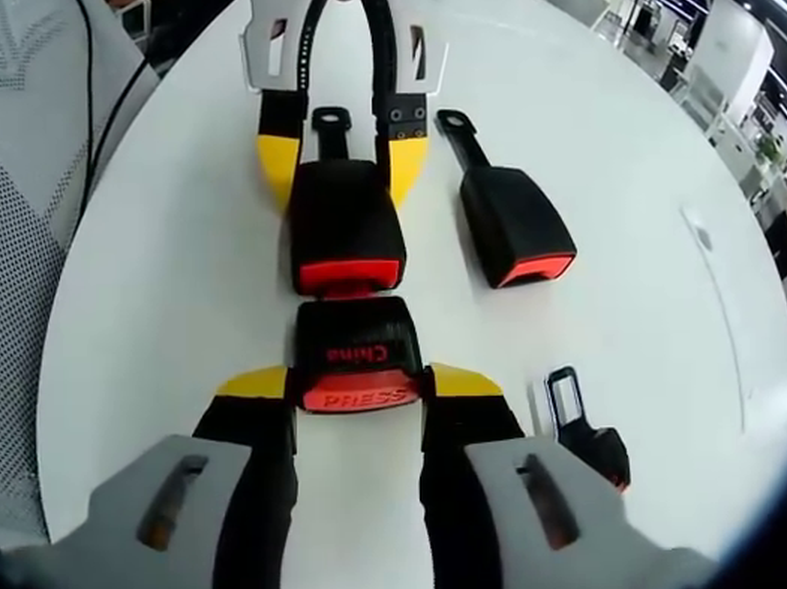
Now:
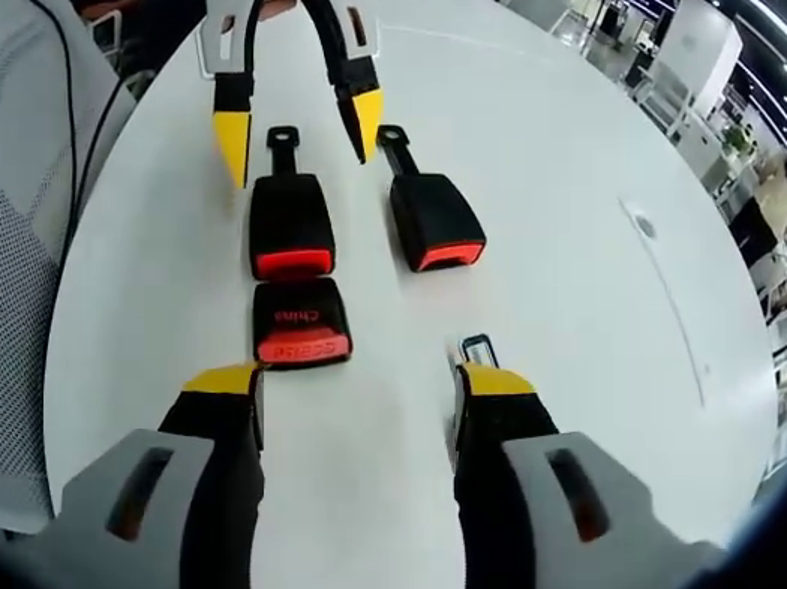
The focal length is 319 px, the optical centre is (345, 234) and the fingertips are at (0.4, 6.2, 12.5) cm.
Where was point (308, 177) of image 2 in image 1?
[363, 165]
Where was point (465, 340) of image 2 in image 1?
[551, 375]
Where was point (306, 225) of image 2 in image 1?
[366, 228]
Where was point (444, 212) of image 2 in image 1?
[530, 217]
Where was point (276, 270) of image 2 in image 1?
[328, 283]
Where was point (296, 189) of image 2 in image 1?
[350, 180]
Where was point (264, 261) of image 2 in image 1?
[312, 271]
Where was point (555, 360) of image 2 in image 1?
[631, 389]
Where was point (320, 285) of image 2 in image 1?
[386, 307]
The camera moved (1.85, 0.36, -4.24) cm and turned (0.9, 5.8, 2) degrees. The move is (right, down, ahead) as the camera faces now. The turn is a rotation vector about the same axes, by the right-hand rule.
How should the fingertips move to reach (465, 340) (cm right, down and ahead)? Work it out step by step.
Same point in image 1: (551, 375)
Lens distortion: too large to triangulate
Estimated depth ≈ 17.9 cm
Right of the camera ≈ 7.4 cm
Down from the camera ≈ 6.6 cm
From the fingertips = (right, down, depth) - fingertips = (7.4, 6.6, 17.9) - (0.4, 6.2, 12.5) = (7.0, 0.4, 5.4) cm
Is that point where the fingertips would close? no
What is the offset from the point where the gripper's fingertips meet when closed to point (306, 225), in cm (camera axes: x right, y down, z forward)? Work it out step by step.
Same point in image 1: (366, 228)
Lens distortion: small
Without the rotation = (366, 228) rotated by (-0.9, -5.8, -2) degrees = (334, 233)
Shift in x = 334 - 306 = 28 px
Pixels from centre = 334 - 345 = -11 px
Depth = (focal length × move right - pixels from centre × move ahead) / shift = (319 × 1.85 - (-11) × (-4.24)) / 28 = (590.15 - 46.64) / 28 = 543.51 / 28 = 19.4 cm
Right of the camera = (x - centre x) × depth / focal length = (306 - 345) × 19.4 / 319 = -2.4 cm
Down from the camera = (y - centre y) × depth / focal length = (225 - 234) × 19.4 / 319 = -0.5 cm
From the fingertips = (right, down, depth) - fingertips = (-2.4, -0.5, 19.4) - (0.4, 6.2, 12.5) = (-2.8, -6.7, 6.9) cm
Is that point where the fingertips would close? no
